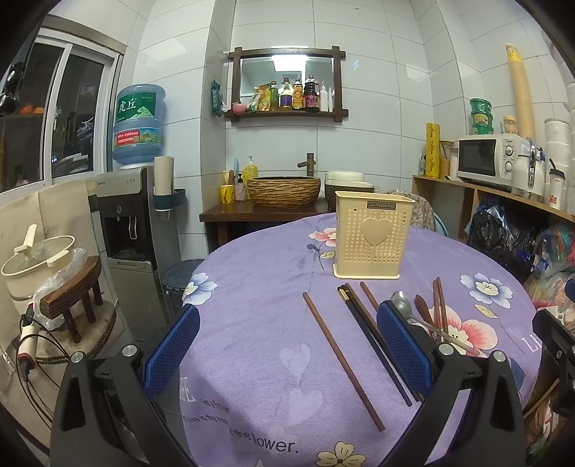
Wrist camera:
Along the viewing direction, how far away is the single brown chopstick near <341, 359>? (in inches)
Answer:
~8.7 in
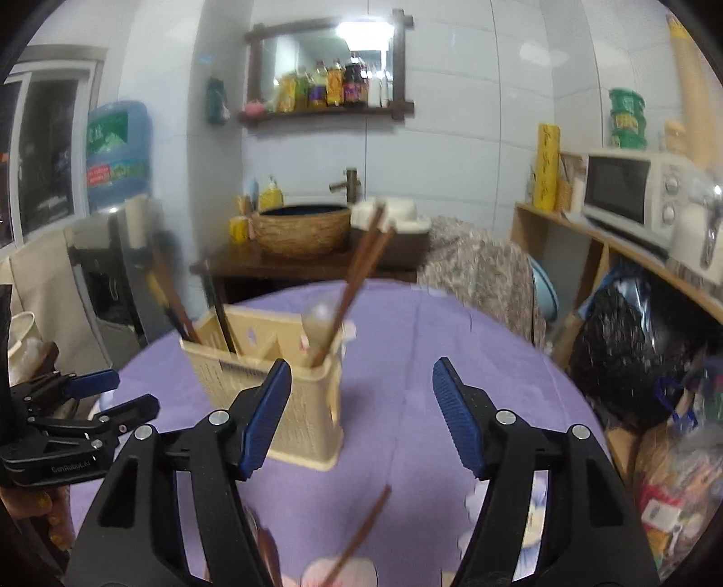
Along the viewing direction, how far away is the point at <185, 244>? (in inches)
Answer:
~35.3 in
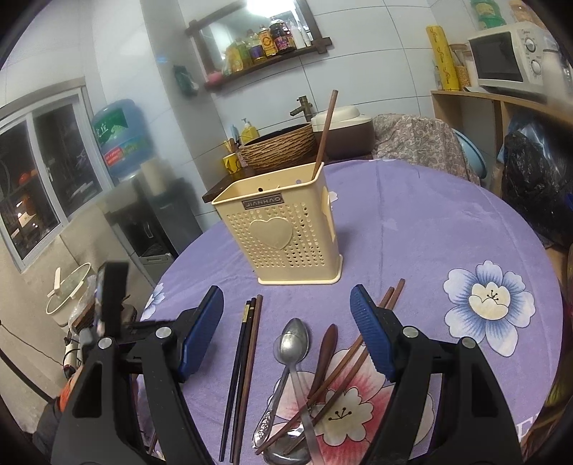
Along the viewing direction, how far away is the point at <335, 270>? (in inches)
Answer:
~11.8 in
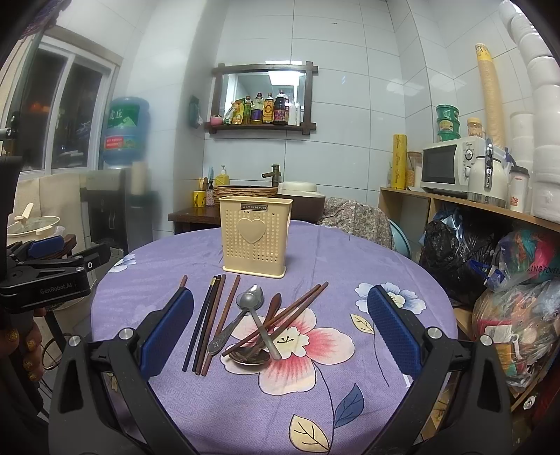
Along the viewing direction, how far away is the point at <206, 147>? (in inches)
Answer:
~56.1 in
